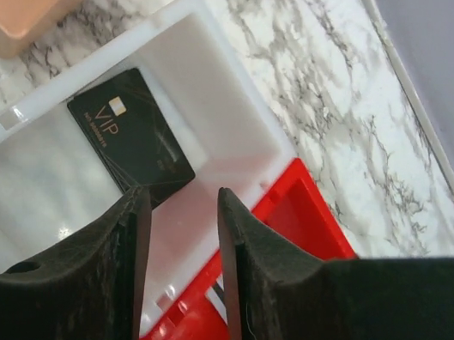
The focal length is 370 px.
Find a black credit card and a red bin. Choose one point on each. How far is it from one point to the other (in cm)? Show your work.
Black credit card: pixel (130, 137), depth ≈ 25.8 cm
Red bin: pixel (311, 215), depth ≈ 25.5 cm
Gap across the image ≈ 13.5 cm
Depth gap = 25.8 - 25.5 = 0.3 cm
Distance = √(gap across the image² + depth gap²) = √(13.5² + 0.3²) = 13.5 cm
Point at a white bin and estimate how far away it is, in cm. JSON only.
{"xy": [233, 112], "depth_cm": 23.9}
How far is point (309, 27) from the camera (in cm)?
37.7
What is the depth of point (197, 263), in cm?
19.5
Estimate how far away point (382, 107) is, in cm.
43.7
